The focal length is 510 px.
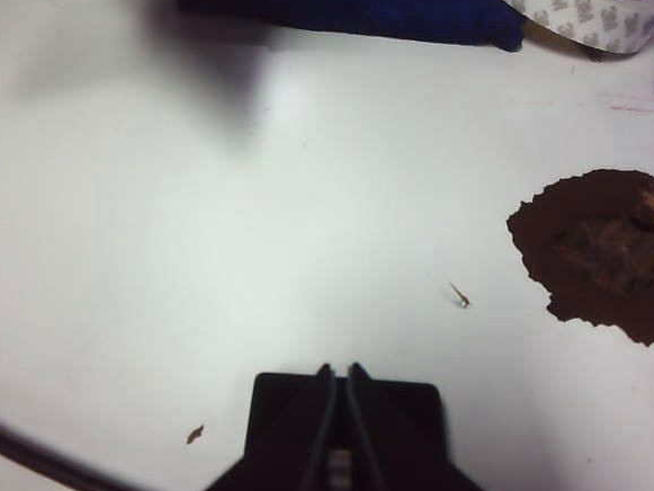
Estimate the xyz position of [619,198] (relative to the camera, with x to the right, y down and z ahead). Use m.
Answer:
(0.133, -0.021, 0.232)

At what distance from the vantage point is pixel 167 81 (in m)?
0.239

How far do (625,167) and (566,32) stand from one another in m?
0.096

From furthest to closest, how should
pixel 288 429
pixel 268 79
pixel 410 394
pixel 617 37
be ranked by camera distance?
pixel 617 37 → pixel 268 79 → pixel 410 394 → pixel 288 429

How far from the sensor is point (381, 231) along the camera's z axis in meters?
0.200

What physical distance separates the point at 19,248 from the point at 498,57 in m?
0.256

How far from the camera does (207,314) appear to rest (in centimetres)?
16.8

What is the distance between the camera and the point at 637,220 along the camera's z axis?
225 mm

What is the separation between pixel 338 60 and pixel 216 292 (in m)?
0.152

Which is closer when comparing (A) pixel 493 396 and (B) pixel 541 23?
(A) pixel 493 396

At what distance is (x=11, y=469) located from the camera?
134mm

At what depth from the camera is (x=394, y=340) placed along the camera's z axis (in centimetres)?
17.2

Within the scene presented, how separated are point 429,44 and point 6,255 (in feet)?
0.763

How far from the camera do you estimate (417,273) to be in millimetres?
190

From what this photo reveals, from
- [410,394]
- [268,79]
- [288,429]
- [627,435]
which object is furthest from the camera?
[268,79]

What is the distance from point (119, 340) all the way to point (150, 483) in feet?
0.143

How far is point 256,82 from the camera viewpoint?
0.246 m

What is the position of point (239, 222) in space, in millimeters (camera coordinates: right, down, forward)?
(-33, -9, 193)

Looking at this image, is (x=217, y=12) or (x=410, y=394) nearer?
(x=410, y=394)

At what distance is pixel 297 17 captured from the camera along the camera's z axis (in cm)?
28.3

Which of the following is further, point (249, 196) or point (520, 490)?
point (249, 196)

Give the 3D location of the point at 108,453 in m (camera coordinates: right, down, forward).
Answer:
(-0.059, 0.056, 0.139)

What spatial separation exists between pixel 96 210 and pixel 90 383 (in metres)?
0.067
